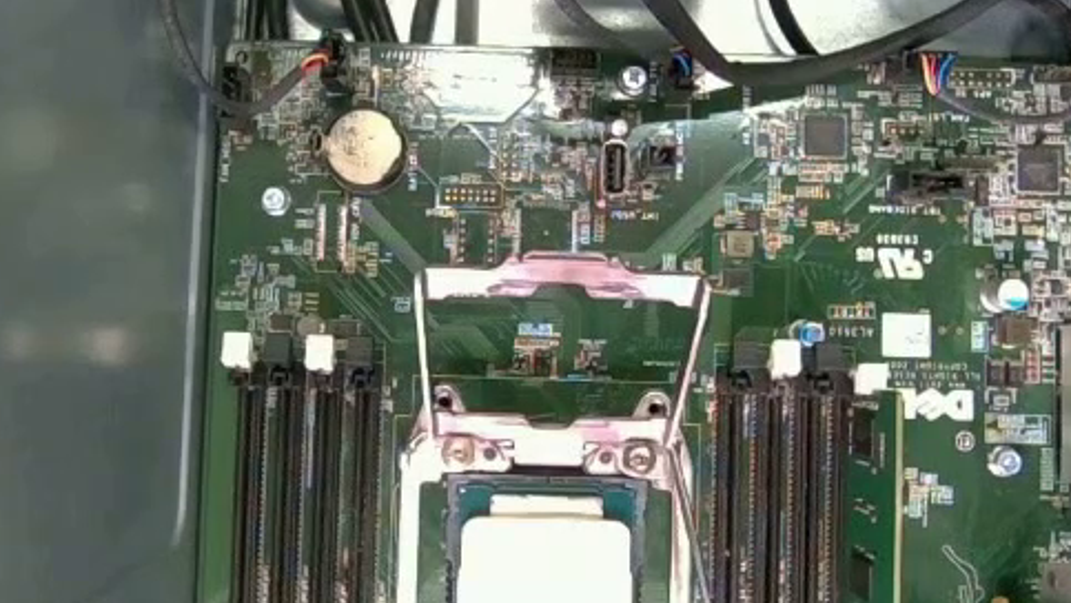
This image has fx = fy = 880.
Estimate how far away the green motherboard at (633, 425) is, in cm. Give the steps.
Physical span ≈ 22.6 cm
Opposite edges: (206, 415), (1062, 436)
Span in the image = √((1062 − 206)² + (436 − 415)²) = 856 px
Depth = focal length × physical span ÷ span in the image = 880 × 22.6 ÷ 856 = 23.2 cm
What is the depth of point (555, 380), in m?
0.232
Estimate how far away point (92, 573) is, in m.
0.177
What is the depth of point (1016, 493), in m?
0.230
